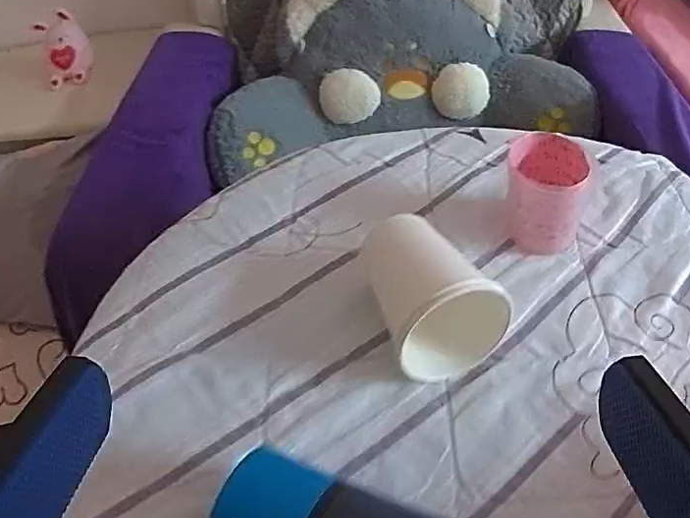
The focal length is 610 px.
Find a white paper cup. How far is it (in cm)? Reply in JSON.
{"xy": [433, 294], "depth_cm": 32.9}
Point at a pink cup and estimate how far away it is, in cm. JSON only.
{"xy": [550, 190], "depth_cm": 39.9}
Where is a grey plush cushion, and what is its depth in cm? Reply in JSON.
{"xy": [403, 62], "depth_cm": 96.9}
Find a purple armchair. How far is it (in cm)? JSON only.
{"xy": [130, 171], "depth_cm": 78.4}
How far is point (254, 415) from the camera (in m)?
0.35
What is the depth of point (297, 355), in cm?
38.1
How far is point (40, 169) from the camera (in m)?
0.99
